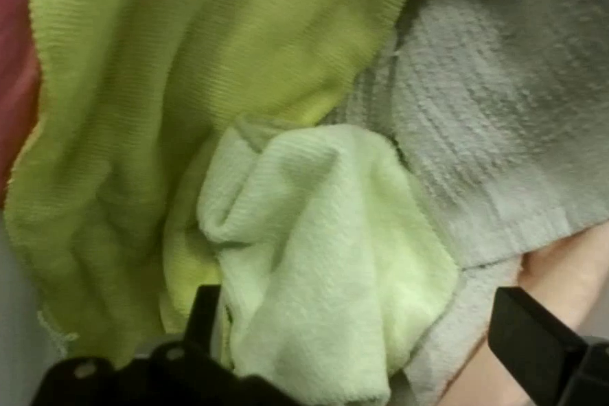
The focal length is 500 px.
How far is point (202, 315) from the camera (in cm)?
13.5
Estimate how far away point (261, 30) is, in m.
0.189
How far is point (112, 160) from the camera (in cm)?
19.9
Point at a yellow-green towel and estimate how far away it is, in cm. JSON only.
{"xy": [97, 190], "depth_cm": 21.0}
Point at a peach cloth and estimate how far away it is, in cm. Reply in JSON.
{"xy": [489, 385], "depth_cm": 18.9}
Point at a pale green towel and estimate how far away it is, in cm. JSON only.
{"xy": [329, 260], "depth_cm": 18.4}
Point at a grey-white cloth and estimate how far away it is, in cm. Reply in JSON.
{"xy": [522, 121], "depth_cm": 19.2}
